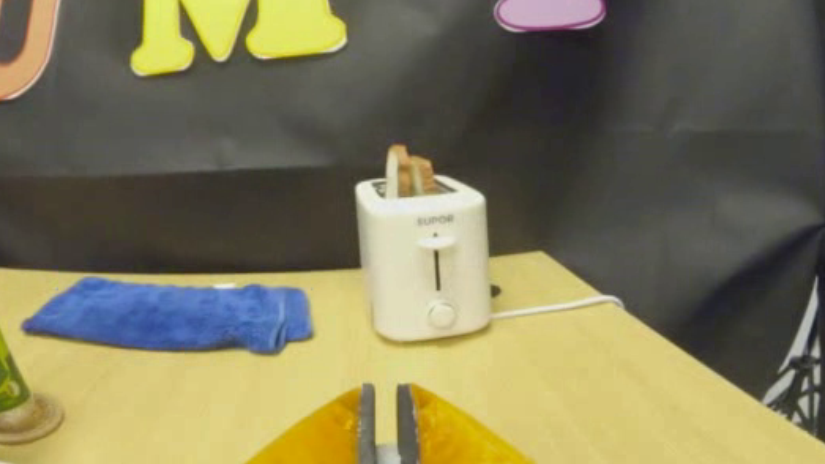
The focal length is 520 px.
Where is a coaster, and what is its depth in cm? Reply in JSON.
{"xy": [22, 420], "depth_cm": 32.0}
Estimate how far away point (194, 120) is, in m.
0.767
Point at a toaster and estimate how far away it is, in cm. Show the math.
Location: (423, 261)
Endpoints: (361, 262), (488, 253)
Apparent size = √((488 - 361)² + (262 - 253)²) = 127 px
True size ≈ 12.9 cm
Distance = focal length × true size / apparent size = 520 × 12.9 / 127 = 52.8 cm
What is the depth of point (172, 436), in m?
0.353
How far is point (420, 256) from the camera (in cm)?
50.1
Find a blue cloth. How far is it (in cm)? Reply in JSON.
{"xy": [166, 313], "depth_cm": 59.9}
